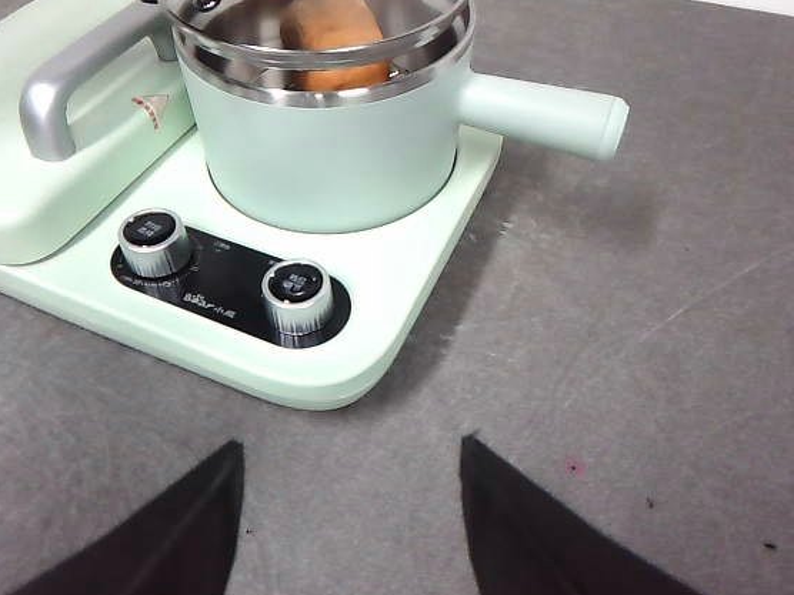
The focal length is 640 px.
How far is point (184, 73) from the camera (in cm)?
32.8
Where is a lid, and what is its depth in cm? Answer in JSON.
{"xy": [230, 9], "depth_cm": 35.2}
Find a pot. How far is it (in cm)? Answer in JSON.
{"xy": [342, 159], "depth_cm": 31.6}
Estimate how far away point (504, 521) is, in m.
0.09
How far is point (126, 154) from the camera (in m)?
0.37
